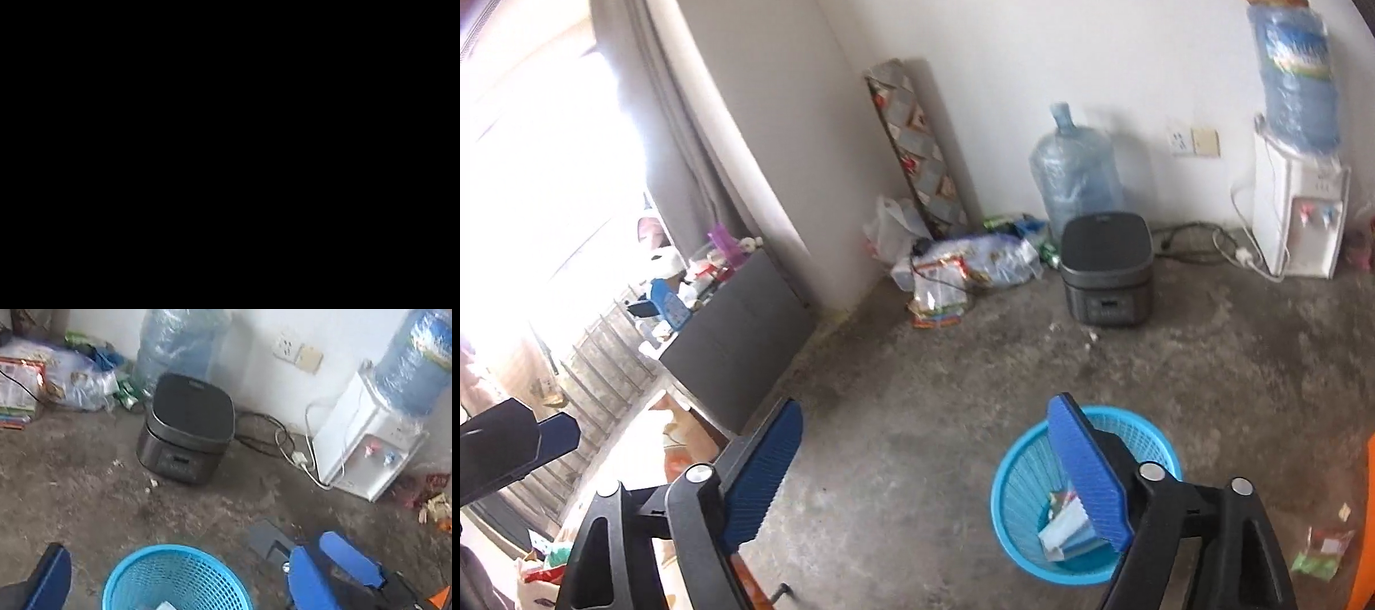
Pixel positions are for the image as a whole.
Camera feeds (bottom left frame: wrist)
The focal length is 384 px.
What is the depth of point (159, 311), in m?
1.090
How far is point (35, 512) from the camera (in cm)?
84.5
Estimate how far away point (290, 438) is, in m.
1.404
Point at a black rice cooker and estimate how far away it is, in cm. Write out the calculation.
Location: (185, 431)
Edges: (146, 417), (229, 445)
Size in pixels = √((229 - 146)² + (445 - 417)²) = 88 px
True size ≈ 21.9 cm
Distance from the camera = focal length · true size / size in pixels = 384 · 21.9 / 88 = 95.6 cm
